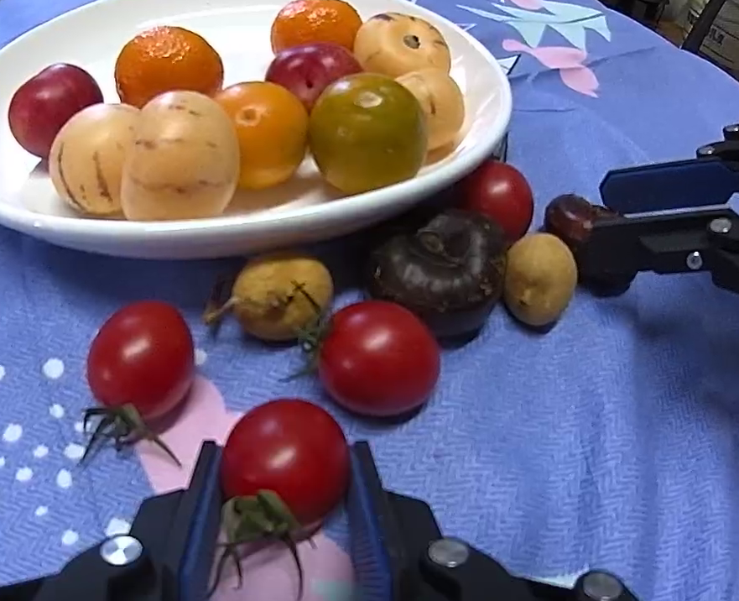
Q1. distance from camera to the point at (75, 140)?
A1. 5.5 in

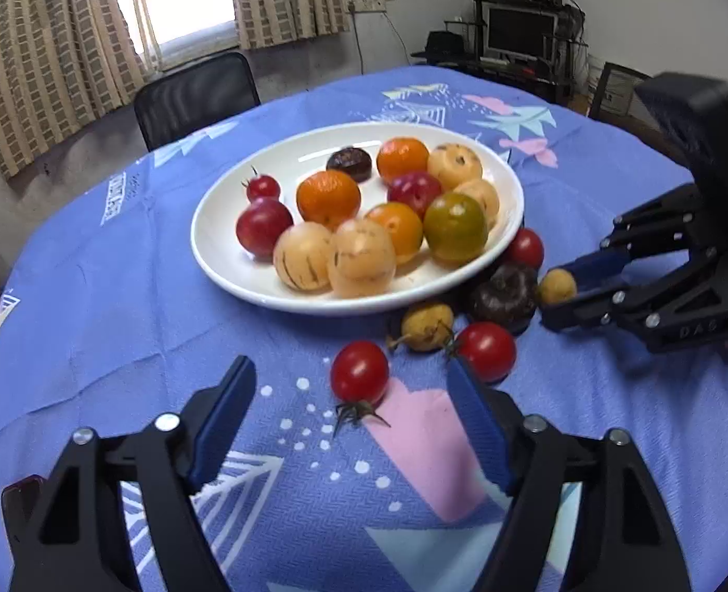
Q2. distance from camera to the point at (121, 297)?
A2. 8.2 in

